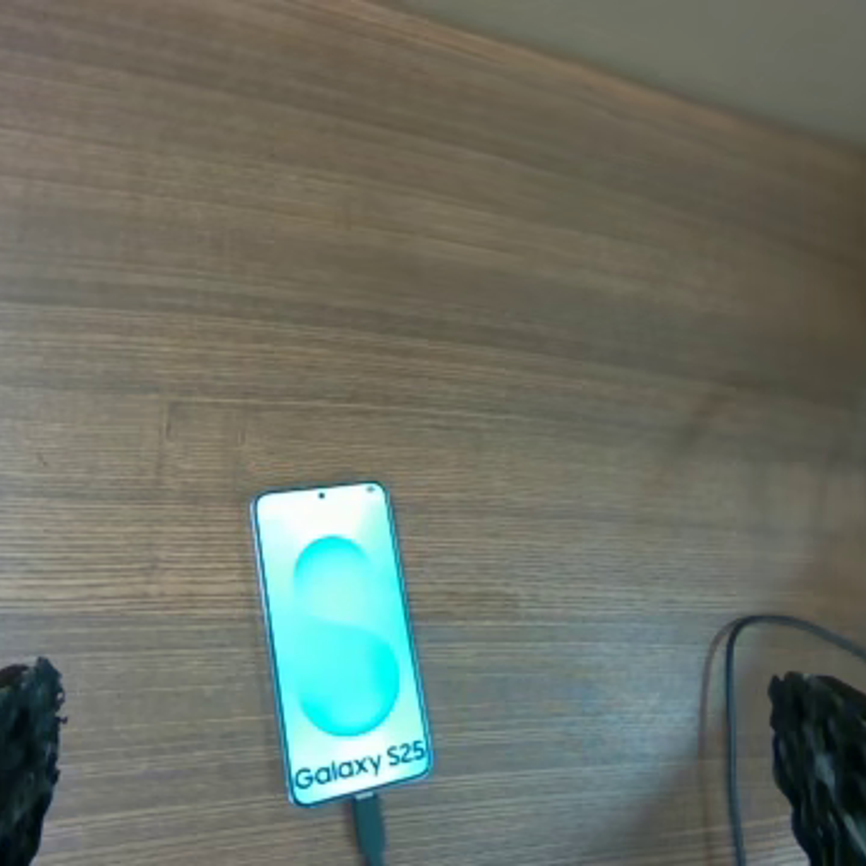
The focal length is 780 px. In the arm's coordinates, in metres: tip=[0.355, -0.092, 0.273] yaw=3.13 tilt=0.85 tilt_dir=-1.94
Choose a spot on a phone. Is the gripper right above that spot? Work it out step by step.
Phone: at (328, 561)
Where the gripper would land: (186, 694)
Gap right in the picture ≈ 0.059 m
Gap up in the picture ≈ 0.063 m
Picture right, in the arm's axes = (cos(yaw), sin(yaw)) = (cos(3.13), sin(3.13)) = (-1.000, 0.012)
Picture up, in the arm's axes = (-sin(yaw), cos(yaw)) = (-0.012, -1.000)
Move = gap right · picture right + gap up · picture up = 0.059 · (-1.000, 0.012) + 0.063 · (-0.012, -1.000) = (-0.060, -0.062) m
Target = tip + move = (0.355, -0.092) + (-0.060, -0.062) = (0.295, -0.154) m
Distance to move = √((-0.060)² + (-0.062)²) = 0.086 m
Lined up (within 0.02 m)? 0.086 ≥ 0.02, so no
